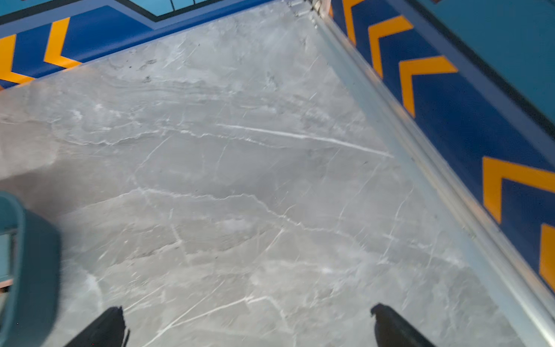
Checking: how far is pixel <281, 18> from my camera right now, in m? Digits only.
0.441
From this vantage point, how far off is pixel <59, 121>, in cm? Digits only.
34.0
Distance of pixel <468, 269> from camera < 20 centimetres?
No
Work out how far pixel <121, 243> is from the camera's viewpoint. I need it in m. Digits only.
0.271
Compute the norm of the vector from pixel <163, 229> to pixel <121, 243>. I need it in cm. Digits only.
4.9
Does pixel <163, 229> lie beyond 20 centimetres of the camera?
Yes
